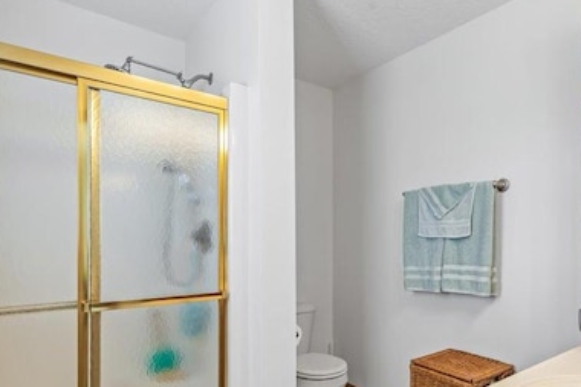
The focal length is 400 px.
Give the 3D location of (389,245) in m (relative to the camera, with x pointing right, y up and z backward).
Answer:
(0.69, -0.37, -2.69)

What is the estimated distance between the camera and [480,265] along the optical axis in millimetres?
1982

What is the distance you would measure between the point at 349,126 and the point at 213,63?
126 centimetres

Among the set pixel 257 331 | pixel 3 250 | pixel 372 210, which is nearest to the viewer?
pixel 3 250

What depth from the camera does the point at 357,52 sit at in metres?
2.71

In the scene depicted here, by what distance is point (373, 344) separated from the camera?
8.92ft

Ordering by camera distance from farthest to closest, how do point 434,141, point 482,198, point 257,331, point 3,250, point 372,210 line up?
1. point 372,210
2. point 434,141
3. point 482,198
4. point 257,331
5. point 3,250

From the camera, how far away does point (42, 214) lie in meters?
1.48

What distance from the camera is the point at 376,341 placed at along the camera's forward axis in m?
2.69

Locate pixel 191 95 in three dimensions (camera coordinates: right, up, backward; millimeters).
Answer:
(-385, 386, -1762)

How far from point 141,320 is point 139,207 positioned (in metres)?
0.44

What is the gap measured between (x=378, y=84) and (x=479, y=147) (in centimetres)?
99

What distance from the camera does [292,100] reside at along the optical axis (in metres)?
1.87

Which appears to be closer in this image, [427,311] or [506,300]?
[506,300]

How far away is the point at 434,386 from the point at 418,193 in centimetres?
111

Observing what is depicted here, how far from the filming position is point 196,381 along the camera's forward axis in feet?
5.47

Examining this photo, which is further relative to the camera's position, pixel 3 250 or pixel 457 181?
pixel 457 181

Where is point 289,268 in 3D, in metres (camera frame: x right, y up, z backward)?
(0.01, -0.34, -1.76)

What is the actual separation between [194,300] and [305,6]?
1597 millimetres

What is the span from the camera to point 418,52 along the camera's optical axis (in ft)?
8.43

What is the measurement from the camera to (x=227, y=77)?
2.06 m

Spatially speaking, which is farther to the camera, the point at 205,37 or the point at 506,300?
the point at 205,37

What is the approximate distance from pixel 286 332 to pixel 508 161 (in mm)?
1413
